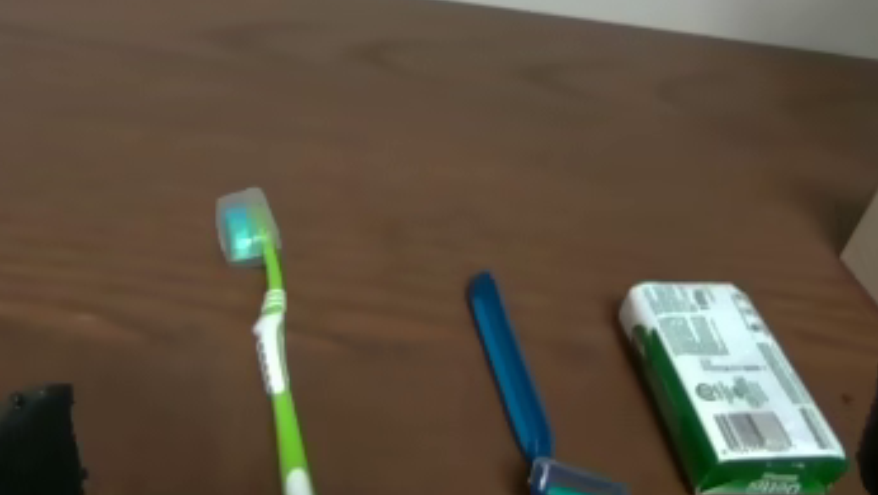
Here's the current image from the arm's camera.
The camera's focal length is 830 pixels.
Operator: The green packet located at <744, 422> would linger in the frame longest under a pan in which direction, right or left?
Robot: right
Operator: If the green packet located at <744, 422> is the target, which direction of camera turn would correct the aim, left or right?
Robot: right
